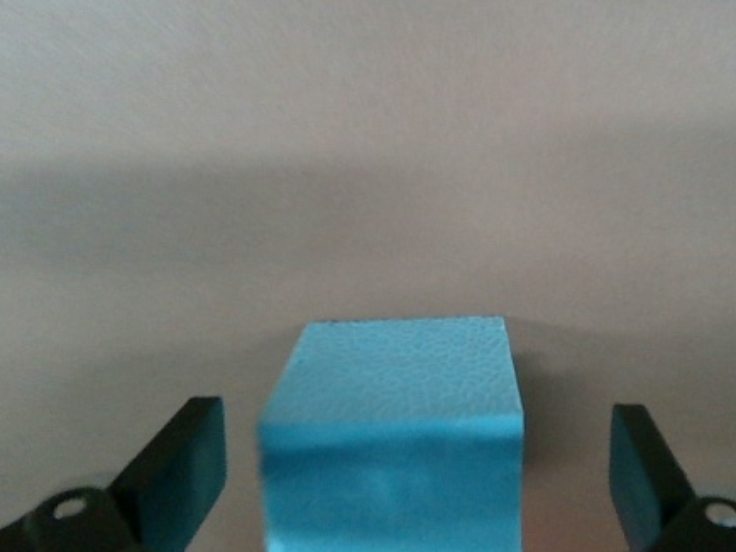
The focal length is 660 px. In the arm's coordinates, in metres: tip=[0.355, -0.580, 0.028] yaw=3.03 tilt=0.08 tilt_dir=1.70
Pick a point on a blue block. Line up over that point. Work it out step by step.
Blue block: at (393, 417)
Going straight down, the gripper lands at: (419, 436)
Offset right in the image ~ -0.004 m
Offset up in the image ~ 0.018 m
Image right, in the arm's axes = (cos(yaw), sin(yaw)) = (cos(3.03), sin(3.03)) = (-0.994, 0.111)
Image up, in the arm's axes = (-sin(yaw), cos(yaw)) = (-0.111, -0.994)
Move = offset right * image right + offset up * image up = -0.004 * (-0.994, 0.111) + 0.018 * (-0.111, -0.994) = (0.002, -0.018) m
Target = tip + move = (0.355, -0.580) + (0.002, -0.018) = (0.357, -0.598) m
Distance to move = sqrt(0.002**2 + (-0.018)**2) = 0.018 m
Already lined up (within 0.02 m)? 0.018 < 0.02, so yes
